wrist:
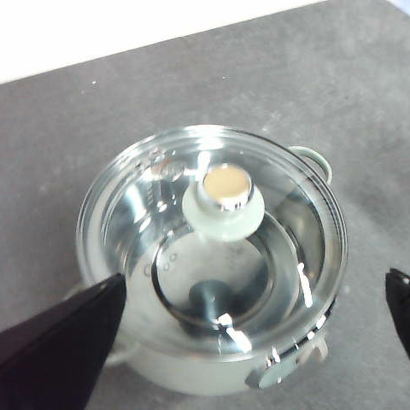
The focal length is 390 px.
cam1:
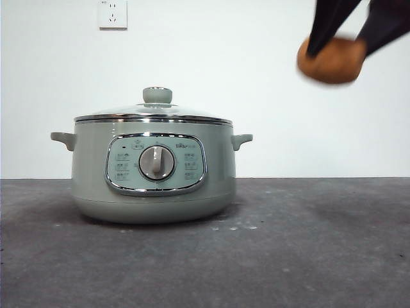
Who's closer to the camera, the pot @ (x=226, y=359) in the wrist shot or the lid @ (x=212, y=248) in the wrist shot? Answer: pot
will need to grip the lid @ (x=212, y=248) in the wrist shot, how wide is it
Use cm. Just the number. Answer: 23.8
